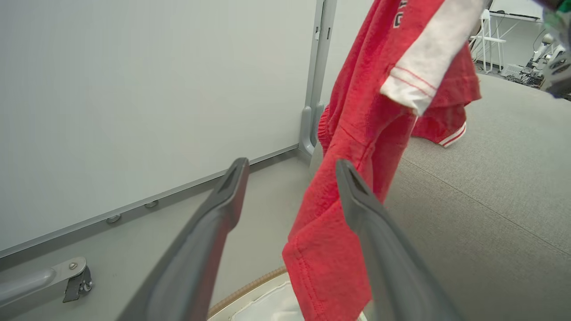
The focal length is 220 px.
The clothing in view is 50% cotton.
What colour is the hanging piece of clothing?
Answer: It is mainly red, with some white parts.
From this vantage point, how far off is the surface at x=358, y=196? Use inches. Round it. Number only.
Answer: 3
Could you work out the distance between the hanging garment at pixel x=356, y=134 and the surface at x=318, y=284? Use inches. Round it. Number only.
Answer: 5
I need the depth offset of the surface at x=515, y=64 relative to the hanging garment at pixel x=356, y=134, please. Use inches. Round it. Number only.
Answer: 94
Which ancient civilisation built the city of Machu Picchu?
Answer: The Inca built Machu Picchu.
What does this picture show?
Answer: A view past two dark gripper fingers shows a garment hanging in front of a pale panel, beside a large grey surface, with a round-rimmed container at the bottom.
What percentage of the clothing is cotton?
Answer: The clothing is 50% cotton.
